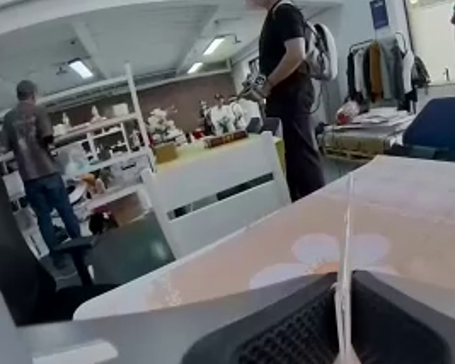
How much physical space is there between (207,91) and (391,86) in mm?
5268

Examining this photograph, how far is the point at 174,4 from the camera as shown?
2.92 meters

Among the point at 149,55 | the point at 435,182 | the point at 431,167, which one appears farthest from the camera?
the point at 149,55

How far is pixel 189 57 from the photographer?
18.522 feet

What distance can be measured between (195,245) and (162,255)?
70.37 inches

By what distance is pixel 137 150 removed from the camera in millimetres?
3283

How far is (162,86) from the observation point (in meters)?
6.95

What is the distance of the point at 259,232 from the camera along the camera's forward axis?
44.6cm

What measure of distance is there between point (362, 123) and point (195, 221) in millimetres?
2586

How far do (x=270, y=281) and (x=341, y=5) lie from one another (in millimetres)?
4546

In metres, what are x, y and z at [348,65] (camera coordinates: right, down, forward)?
(1.623, -1.704, 3.188)

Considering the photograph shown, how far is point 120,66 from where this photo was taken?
19.376ft

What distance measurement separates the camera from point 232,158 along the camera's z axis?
73.3cm

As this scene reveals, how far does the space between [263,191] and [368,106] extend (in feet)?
10.44

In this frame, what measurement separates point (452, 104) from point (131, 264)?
8.765 feet

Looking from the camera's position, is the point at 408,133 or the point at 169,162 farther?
the point at 169,162

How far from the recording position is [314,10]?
3.86 m

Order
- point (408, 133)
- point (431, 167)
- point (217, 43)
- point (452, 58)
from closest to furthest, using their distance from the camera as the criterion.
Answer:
point (431, 167), point (408, 133), point (452, 58), point (217, 43)

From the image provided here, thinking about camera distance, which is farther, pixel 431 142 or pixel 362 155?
pixel 362 155

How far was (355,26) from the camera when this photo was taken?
10.628 feet

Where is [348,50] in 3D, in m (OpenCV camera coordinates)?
(1.812, -2.185, 3.542)

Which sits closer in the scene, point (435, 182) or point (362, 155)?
point (435, 182)

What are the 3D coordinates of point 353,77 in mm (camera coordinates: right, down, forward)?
(1680, -1502, 3145)
